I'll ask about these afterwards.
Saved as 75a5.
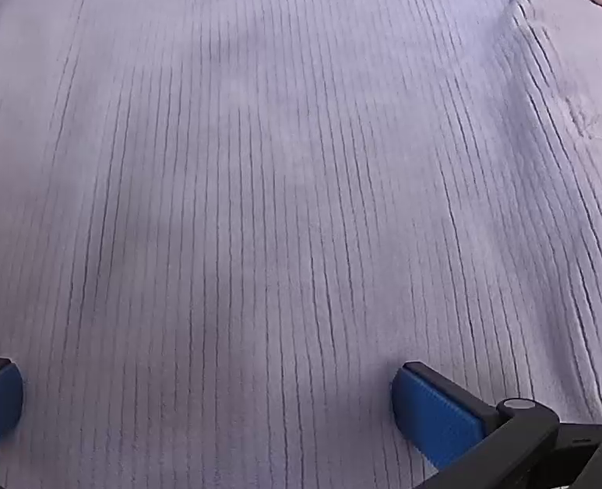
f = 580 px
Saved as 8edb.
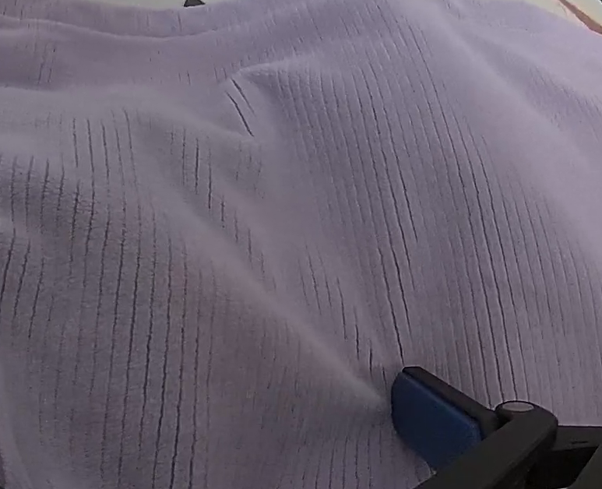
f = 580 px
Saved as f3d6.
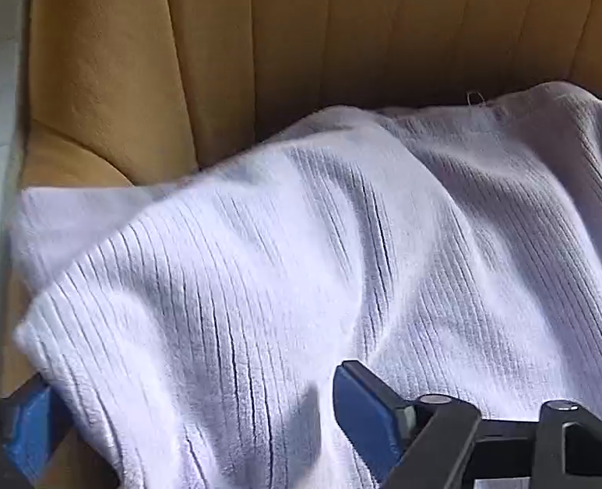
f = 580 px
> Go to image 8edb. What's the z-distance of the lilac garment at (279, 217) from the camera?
Roughly 14.5 centimetres
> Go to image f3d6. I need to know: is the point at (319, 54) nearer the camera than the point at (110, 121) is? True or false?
False
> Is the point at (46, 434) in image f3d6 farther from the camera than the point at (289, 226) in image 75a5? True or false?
False
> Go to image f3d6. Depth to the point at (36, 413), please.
Roughly 10.7 centimetres
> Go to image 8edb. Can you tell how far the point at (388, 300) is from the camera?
Roughly 14.4 centimetres
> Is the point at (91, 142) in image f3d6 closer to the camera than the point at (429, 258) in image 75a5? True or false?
False
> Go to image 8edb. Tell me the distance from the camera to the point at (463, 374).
Roughly 13.9 centimetres
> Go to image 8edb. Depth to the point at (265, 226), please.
Roughly 14.0 centimetres
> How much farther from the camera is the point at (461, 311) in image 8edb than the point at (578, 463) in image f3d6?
5.5 centimetres
